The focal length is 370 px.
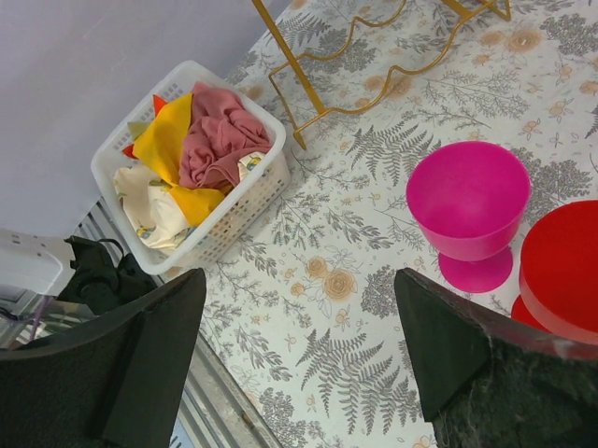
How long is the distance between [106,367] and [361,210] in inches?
17.22

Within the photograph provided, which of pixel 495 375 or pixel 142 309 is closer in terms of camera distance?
pixel 495 375

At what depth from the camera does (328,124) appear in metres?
0.583

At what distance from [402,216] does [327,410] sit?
246 mm

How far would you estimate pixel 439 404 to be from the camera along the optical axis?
10.2cm

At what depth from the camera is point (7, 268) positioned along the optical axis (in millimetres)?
410

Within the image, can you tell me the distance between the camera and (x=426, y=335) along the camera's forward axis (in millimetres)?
112

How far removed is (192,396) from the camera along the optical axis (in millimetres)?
488

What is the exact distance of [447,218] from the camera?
1.127ft

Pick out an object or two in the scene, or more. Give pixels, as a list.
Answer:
- pink glass (467, 208)

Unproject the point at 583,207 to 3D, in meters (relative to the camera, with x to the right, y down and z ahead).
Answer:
(0.180, -0.013, 0.231)

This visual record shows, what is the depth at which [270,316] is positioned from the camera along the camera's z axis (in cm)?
48.6

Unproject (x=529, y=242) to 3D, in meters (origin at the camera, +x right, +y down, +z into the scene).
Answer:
(0.147, 0.009, 0.235)

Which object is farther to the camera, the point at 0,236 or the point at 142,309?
the point at 0,236

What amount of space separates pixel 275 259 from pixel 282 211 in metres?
0.076

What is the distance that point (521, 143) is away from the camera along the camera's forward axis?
433 mm

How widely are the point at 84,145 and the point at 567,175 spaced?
2.589ft

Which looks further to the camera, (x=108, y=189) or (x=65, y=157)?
(x=65, y=157)
